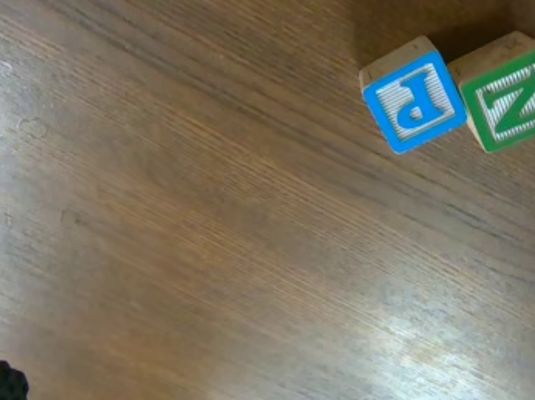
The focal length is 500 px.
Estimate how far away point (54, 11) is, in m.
0.213
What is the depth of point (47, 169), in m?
0.252
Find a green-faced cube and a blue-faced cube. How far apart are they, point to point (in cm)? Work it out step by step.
Green-faced cube: at (501, 74), depth ≈ 17.4 cm
Blue-faced cube: at (405, 82), depth ≈ 18.0 cm
Gap across the image ≈ 3.2 cm
Depth gap = 18.0 - 17.4 = 0.6 cm
Straight-line distance = √(gap across the image² + depth gap²) = √(3.2² + 0.6²) = 3.3 cm
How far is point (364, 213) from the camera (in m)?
0.242
